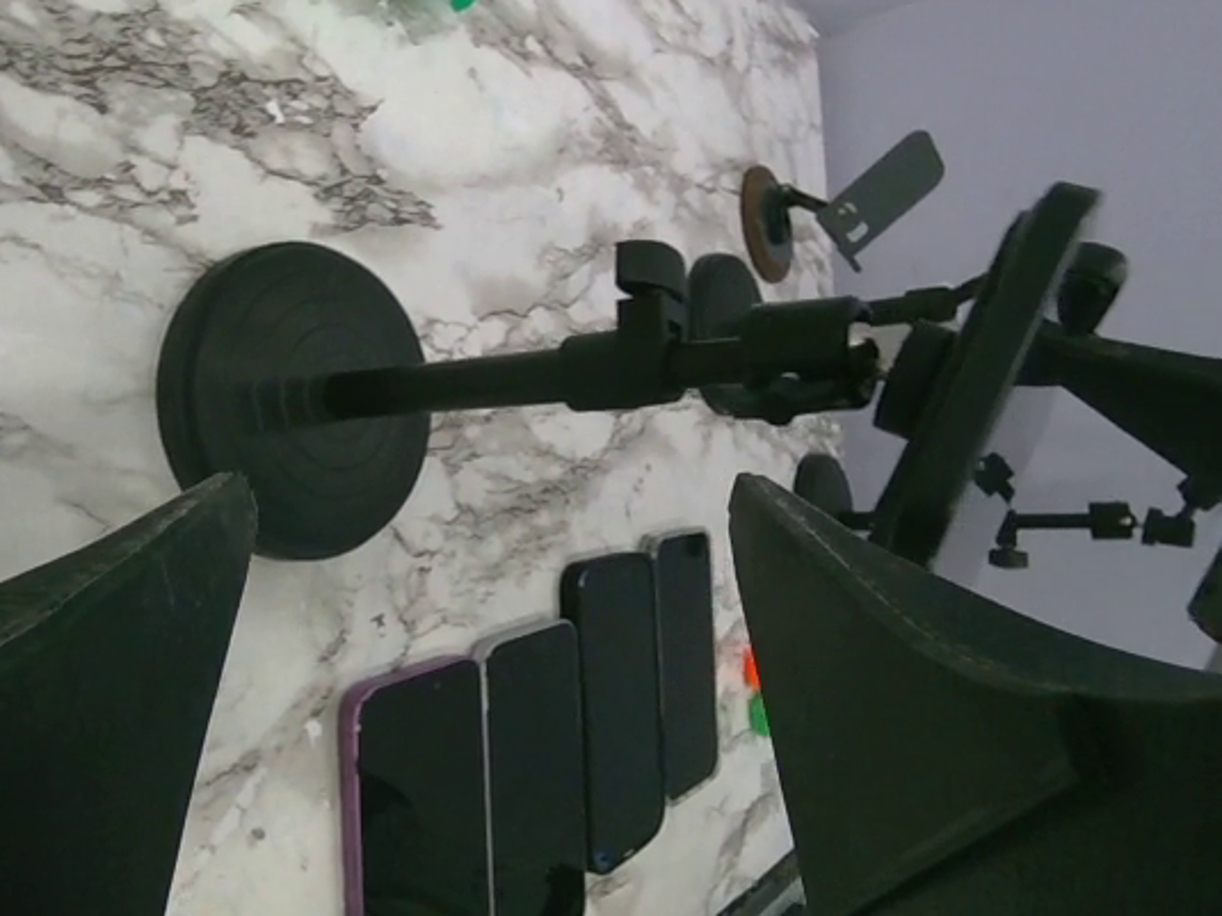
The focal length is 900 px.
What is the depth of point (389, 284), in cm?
36.6
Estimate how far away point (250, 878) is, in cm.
28.8
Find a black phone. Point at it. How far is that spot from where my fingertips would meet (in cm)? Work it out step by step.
Where the fingertips would meet: pixel (490, 494), depth ≈ 14.9 cm
Black phone: pixel (684, 553), depth ≈ 52.7 cm
Forward = object depth − fingertip depth = 52.7 − 14.9 = 37.8 cm
Right of the fingertips ≈ 9.7 cm
Down from the fingertips ≈ 8.3 cm
Total distance = √(forward² + right² + down²) = √(37.8² + 9.7² + 8.3²) = 39.9 cm
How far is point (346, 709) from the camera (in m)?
0.322
